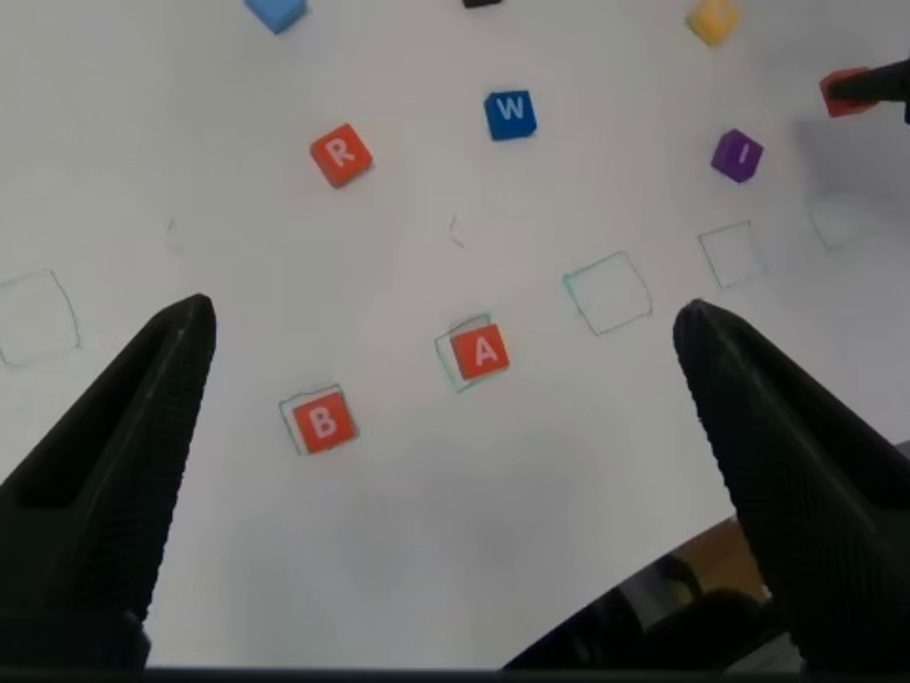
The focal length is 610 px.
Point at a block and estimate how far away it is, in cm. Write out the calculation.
Location: (342, 158)
Edges: (328, 135), (355, 176)
Size in pixels = √((355 - 328)² + (176 - 135)²) = 49 px
Physical size ≈ 3.2 cm
Distance = focal length × physical size / size in pixels = 610 × 3.2 / 49 = 39.8 cm
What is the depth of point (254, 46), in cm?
41.0
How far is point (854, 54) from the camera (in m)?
0.534
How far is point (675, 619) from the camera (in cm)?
55.8
